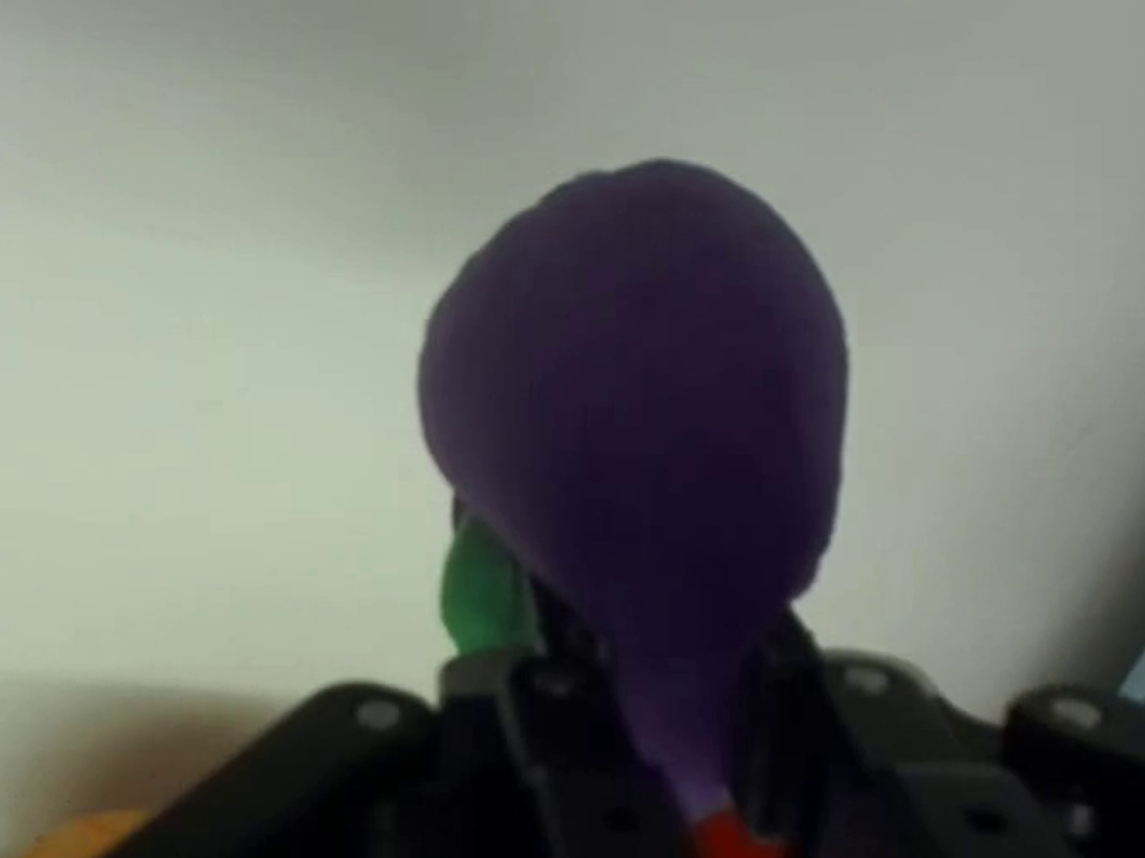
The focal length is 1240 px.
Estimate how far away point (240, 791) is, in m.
0.109
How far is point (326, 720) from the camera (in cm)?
12.0
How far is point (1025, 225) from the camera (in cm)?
29.2
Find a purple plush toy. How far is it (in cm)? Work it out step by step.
Position in the image: (635, 355)
Edges: (532, 574), (845, 346)
Size in pixels = sqrt((845 - 532)^2 + (574 - 346)^2) = 387 px
Physical size: about 4.5 cm
Depth = focal length * physical size / size in pixels = 1240 * 4.5 / 387 = 14.4 cm
